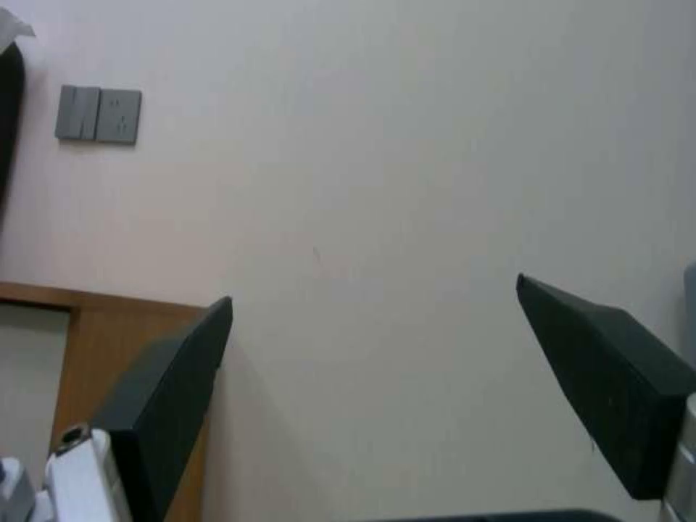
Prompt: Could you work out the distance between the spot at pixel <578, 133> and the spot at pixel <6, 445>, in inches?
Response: Roughly 36.9 inches.

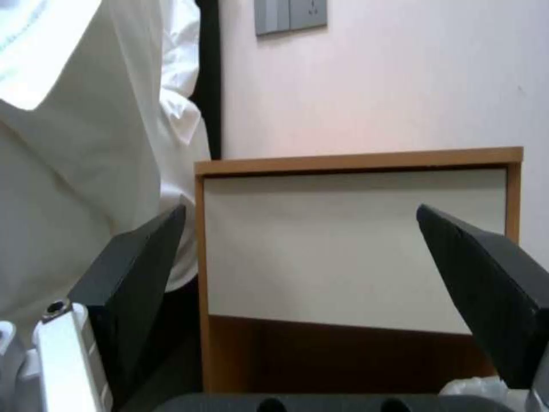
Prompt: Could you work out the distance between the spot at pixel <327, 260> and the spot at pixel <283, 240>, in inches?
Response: Roughly 2.3 inches.

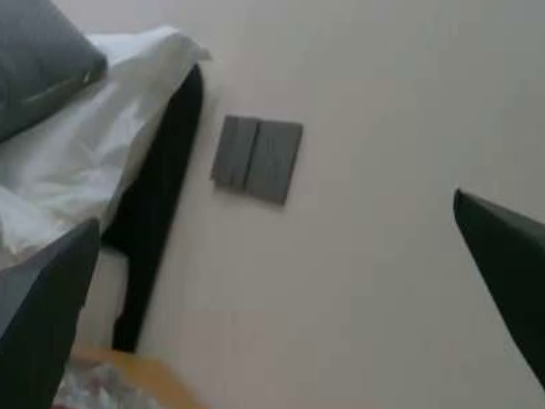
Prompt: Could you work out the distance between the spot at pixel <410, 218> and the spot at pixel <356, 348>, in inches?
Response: Roughly 5.0 inches.

